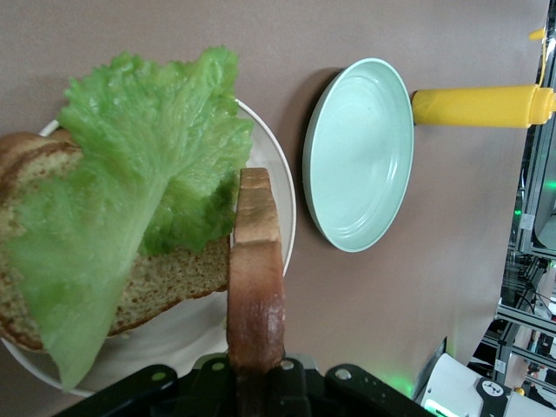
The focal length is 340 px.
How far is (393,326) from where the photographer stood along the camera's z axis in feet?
1.876

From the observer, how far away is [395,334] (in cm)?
58.6

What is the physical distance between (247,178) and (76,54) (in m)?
0.115

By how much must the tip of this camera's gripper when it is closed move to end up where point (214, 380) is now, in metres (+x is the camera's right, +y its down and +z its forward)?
(-0.011, -0.008, -0.056)

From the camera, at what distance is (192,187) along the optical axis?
0.192m

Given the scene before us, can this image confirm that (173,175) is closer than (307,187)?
Yes

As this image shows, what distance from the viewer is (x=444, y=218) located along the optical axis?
2.149 feet

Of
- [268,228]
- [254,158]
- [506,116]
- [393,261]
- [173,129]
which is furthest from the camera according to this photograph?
[393,261]

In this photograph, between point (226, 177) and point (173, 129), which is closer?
point (173, 129)

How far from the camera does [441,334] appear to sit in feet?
2.642

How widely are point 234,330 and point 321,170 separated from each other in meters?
0.252

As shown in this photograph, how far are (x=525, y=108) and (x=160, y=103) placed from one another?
0.395m

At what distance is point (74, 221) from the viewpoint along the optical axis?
0.138 meters

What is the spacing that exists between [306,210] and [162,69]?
8.06 inches

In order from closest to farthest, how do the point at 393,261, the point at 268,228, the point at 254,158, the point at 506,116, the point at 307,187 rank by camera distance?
the point at 268,228
the point at 254,158
the point at 307,187
the point at 506,116
the point at 393,261

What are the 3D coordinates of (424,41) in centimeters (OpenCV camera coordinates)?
(19.7, -23.5, 45.8)

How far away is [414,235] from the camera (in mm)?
565

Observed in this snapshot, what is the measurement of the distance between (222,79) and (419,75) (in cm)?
37.5

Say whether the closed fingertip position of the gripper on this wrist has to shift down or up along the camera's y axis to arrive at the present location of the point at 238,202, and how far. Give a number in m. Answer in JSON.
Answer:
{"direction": "up", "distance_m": 0.066}

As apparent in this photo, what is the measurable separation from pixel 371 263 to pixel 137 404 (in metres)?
0.406

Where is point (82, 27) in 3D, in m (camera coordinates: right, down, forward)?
(-0.106, -0.099, 0.179)

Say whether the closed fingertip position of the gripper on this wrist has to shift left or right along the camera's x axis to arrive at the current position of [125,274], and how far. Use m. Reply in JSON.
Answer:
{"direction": "left", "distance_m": 0.058}

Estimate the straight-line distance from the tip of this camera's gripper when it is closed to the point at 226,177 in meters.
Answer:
0.100

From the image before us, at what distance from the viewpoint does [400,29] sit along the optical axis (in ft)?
1.337

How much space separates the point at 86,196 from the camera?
0.142 meters

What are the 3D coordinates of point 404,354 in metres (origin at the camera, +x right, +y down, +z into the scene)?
(0.236, 0.270, 0.638)

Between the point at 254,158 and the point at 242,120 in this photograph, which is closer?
the point at 242,120
